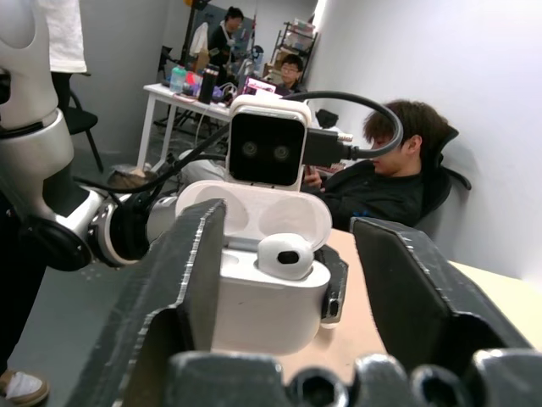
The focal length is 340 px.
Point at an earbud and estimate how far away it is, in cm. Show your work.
Position in the image: (284, 253)
Opposite edges: (257, 256), (312, 256)
Span in the image = 312 - 257 = 55 px
Actual span ~ 2.0 cm
Depth = focal length * actual span / span in the image = 340 * 2.0 / 55 = 12.4 cm
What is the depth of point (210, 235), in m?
0.08
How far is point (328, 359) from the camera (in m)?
0.38
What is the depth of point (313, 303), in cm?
11.7
